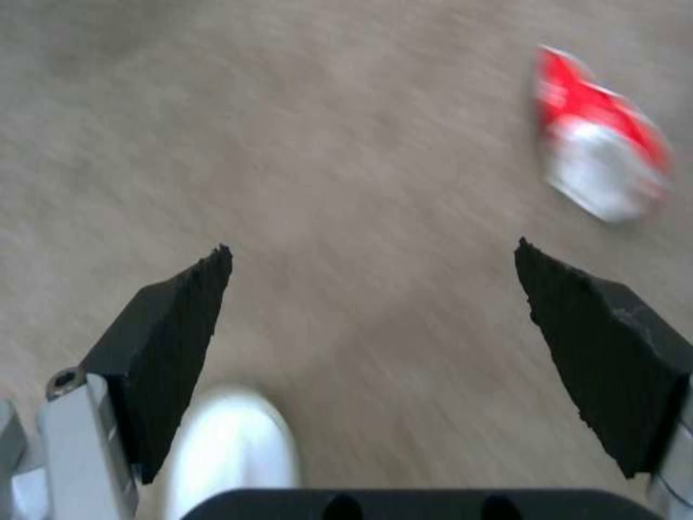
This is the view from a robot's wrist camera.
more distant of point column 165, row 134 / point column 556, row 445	point column 556, row 445
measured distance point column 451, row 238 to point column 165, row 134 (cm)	30
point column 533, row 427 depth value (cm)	40
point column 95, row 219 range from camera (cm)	32
